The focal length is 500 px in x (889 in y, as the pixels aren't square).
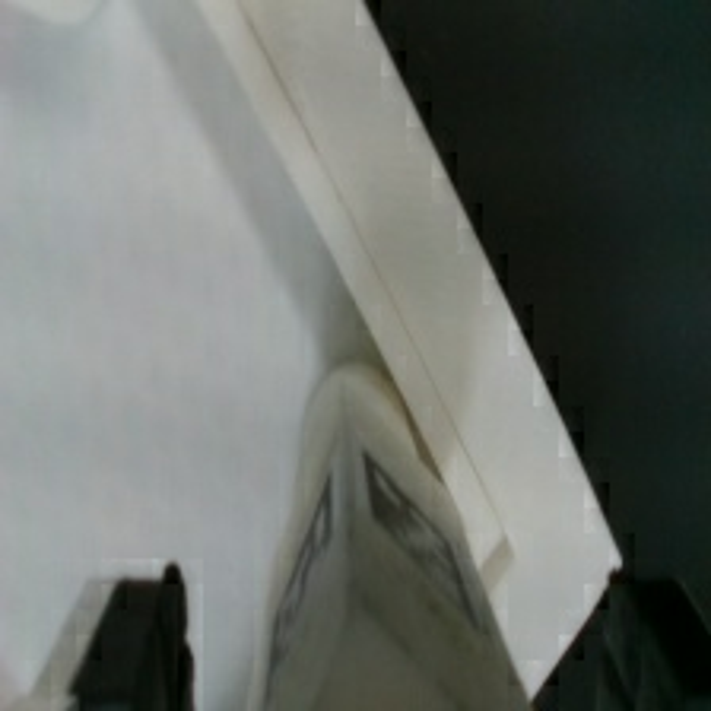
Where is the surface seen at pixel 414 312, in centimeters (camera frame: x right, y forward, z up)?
(1.3, 11.8, 0.5)

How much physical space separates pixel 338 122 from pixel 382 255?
0.065 feet

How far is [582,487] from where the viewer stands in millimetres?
123

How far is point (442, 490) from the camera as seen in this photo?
0.12 meters

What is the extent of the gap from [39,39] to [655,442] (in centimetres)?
18.8

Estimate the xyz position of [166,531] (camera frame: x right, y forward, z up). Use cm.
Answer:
(-5.8, 14.9, -3.0)

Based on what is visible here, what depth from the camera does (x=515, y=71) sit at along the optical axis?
0.14 m

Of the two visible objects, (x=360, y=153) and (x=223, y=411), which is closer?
(x=360, y=153)

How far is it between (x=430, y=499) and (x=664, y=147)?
3.77 inches

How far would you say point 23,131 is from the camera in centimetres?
13.8

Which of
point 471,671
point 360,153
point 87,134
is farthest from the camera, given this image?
point 87,134

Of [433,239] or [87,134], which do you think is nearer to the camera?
[433,239]

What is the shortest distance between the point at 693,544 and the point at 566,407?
0.05 m

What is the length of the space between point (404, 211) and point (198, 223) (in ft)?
0.20

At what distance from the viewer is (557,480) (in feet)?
0.40

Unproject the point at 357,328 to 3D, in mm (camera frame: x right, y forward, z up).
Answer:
(-1, 145, 4)

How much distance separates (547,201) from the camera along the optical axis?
144 millimetres

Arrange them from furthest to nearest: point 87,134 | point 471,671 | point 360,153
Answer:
1. point 87,134
2. point 360,153
3. point 471,671

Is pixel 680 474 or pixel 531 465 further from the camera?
pixel 680 474

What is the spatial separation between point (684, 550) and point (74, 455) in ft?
0.61

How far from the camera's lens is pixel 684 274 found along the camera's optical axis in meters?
0.15

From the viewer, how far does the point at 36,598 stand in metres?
0.15

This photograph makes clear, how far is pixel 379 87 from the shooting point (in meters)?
0.11
